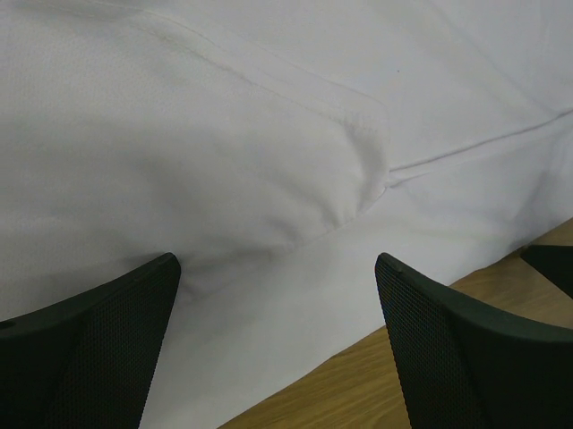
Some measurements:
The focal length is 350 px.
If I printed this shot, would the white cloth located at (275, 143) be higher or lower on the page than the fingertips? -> higher
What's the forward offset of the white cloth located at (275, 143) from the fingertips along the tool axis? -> 5.4 cm
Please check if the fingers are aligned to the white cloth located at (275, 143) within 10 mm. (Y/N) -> N
